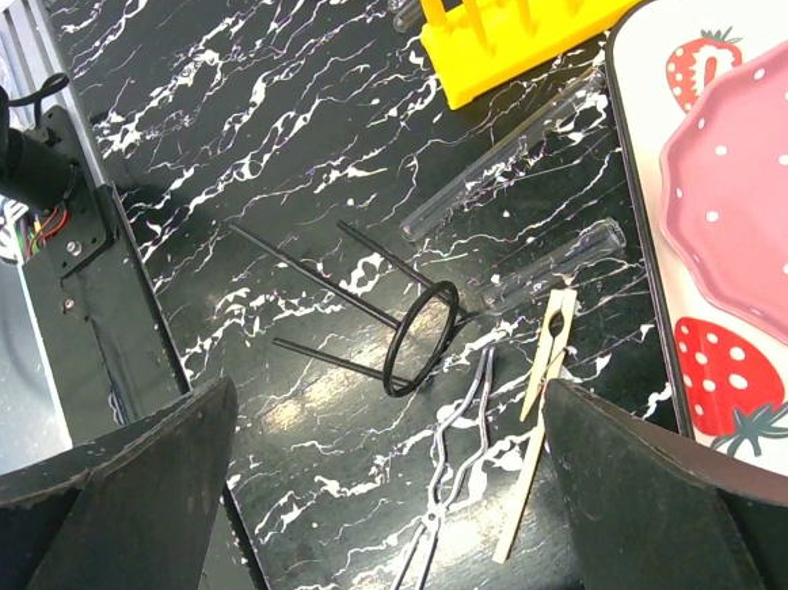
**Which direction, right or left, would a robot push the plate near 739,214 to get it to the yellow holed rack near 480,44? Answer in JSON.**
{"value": "left"}

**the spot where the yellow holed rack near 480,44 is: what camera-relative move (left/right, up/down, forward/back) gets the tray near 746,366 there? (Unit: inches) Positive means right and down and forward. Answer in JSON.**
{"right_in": -5.6, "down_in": -9.3, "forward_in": 3.5}

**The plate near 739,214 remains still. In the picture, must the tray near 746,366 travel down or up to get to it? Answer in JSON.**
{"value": "up"}

